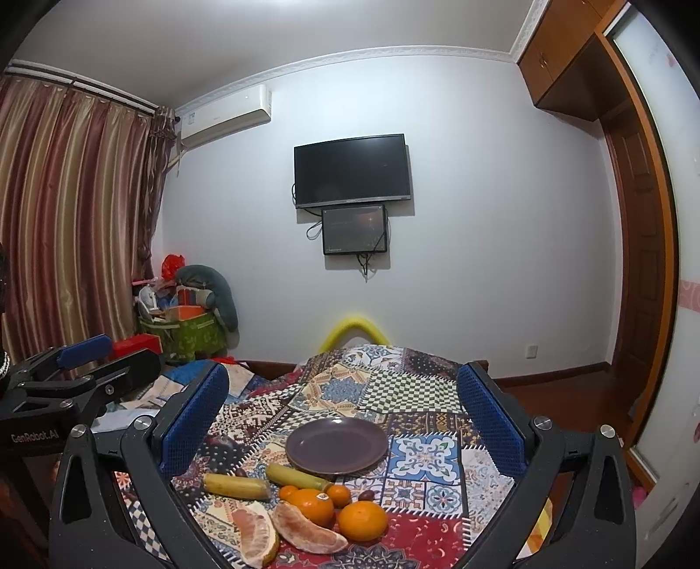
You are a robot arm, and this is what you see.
Depth of the wooden floor at (559, 394) from the viewer? In feet, please. Leave out the unit.

4

How far into the scene is the spot at pixel (208, 212), counting from the camera? In feet, please. Leave out the unit.

6

Depth to the spot at pixel (515, 110), please. In feet, please. Leave out the unit.

4

How far is the spot at pixel (261, 212) from me, looking through this camera? In feet, please. Leave out the unit.

6

